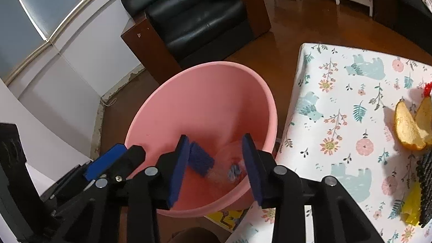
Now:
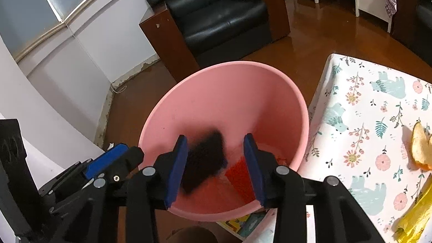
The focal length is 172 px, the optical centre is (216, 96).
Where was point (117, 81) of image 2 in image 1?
[107, 94]
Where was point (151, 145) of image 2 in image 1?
hidden
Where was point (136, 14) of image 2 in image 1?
[118, 26]
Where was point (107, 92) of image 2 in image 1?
[97, 106]
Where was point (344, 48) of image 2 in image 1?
[328, 37]
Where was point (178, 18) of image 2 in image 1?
[159, 25]
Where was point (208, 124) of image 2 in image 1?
[191, 127]
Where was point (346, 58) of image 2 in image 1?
[318, 46]
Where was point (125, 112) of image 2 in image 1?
[117, 124]
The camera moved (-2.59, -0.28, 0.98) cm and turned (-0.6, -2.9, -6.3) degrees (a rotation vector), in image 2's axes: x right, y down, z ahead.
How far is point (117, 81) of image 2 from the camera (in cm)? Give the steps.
Same point in image 1: (107, 94)
Lens distortion: too large to triangulate
Estimated depth ≈ 169.0 cm
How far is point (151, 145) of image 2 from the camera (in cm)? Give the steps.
Same point in image 1: hidden, so can't triangulate
Estimated depth ≈ 23.3 cm
